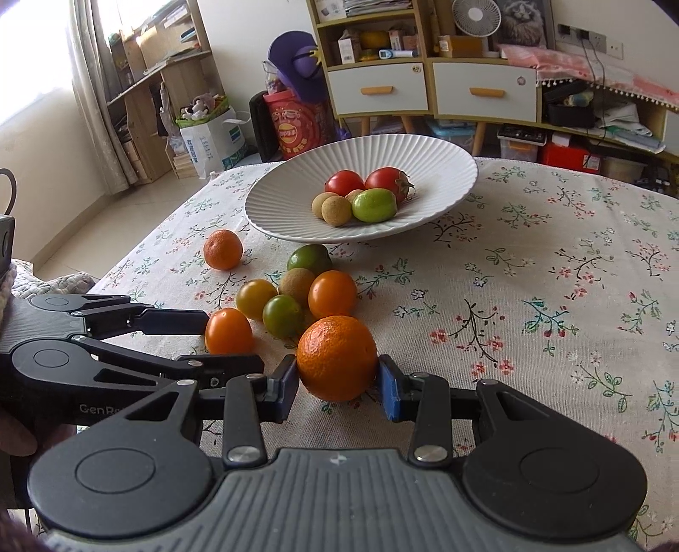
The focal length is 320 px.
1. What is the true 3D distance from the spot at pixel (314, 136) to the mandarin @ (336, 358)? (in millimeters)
roughly 1334 mm
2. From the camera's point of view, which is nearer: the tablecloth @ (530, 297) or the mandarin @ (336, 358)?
the mandarin
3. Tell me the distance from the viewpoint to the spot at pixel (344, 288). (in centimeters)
roughly 19.1 cm
